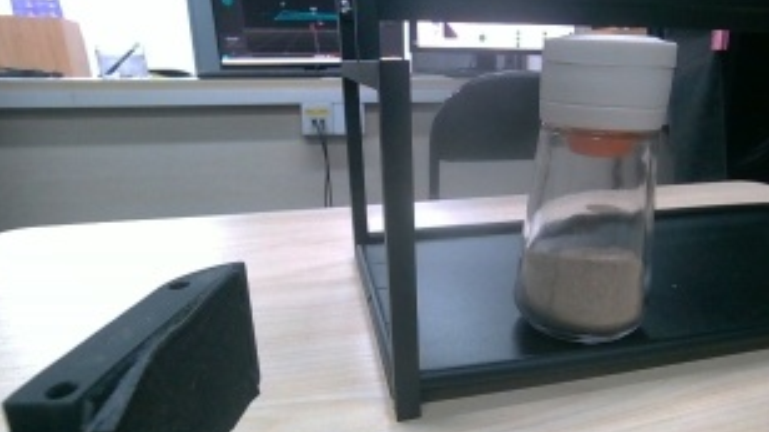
The length of the tall jar is about 16.8cm.
The camera sees the tall jar at a depth of 31.2cm.
The breadth of the tall jar is about 6.8cm.
